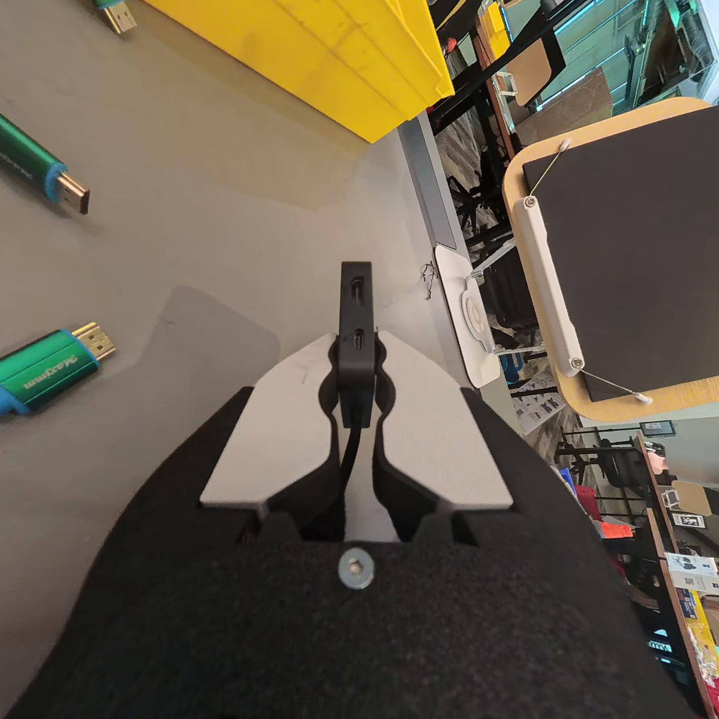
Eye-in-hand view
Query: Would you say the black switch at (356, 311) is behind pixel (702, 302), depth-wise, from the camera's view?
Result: No
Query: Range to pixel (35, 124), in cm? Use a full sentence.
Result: The depth of pixel (35, 124) is 13.0 centimetres.
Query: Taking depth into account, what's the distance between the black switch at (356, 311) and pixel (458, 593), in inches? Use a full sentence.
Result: The distance from the black switch at (356, 311) to pixel (458, 593) is 3.5 inches.
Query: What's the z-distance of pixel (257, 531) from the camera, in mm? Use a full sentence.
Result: Pixel (257, 531) has a depth from the camera of 62 millimetres.
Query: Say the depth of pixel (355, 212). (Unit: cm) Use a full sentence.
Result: From the viewpoint of this photo, pixel (355, 212) is 31.3 centimetres away.
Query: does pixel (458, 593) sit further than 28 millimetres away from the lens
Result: Yes
